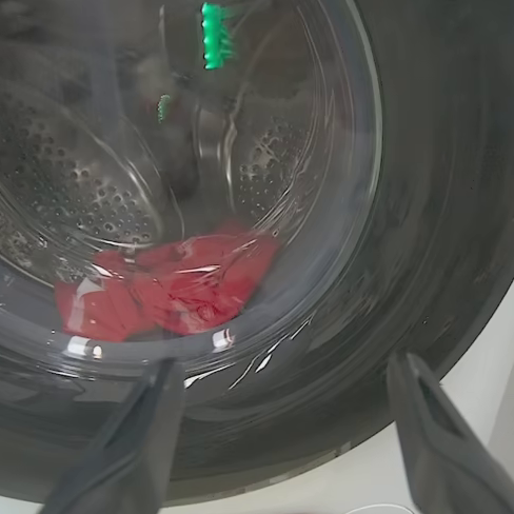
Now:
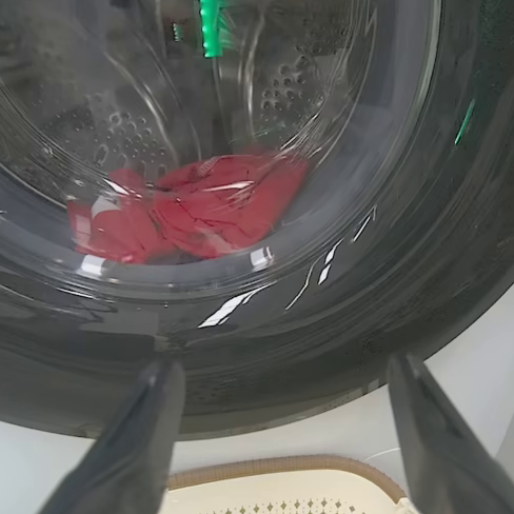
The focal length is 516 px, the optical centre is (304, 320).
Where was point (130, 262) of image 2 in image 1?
[111, 341]
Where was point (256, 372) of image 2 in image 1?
[229, 441]
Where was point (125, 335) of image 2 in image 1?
[107, 409]
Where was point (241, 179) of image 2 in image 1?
[215, 261]
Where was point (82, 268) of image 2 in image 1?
[68, 348]
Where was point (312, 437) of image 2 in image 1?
[287, 498]
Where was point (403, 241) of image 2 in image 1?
[361, 321]
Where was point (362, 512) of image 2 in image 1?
out of view
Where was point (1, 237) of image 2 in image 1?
out of view
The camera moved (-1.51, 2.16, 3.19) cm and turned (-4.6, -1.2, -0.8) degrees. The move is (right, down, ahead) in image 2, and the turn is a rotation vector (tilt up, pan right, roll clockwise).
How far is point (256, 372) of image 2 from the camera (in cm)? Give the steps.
Match in image 1: (229, 441)
Lens distortion: small
Corrected for the turn = (229, 441) rotated by (4.6, 1.2, 0.8) degrees = (240, 397)
Shift in y = 397 - 372 = 25 px
Pixels from centre = 397 - 320 = 77 px
Depth = (focal length · move down - pixels from centre · move ahead) / shift = (516 · 2.16 - 77 · 3.19) / 25 = (1114.56 - 245.63) / 25 = 868.93 / 25 = 34.8 cm
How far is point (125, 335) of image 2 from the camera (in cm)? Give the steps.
Match in image 1: (107, 409)
Lens distortion: small
Corrected for the turn = (107, 409) rotated by (4.6, 1.2, 0.8) degrees = (120, 364)
Shift in y = 364 - 335 = 29 px
Pixels from centre = 364 - 320 = 44 px
Depth = (focal length · move down - pixels from centre · move ahead) / shift = (516 · 2.16 - 44 · 3.19) / 29 = (1114.56 - 140.36) / 29 = 974.2 / 29 = 33.6 cm
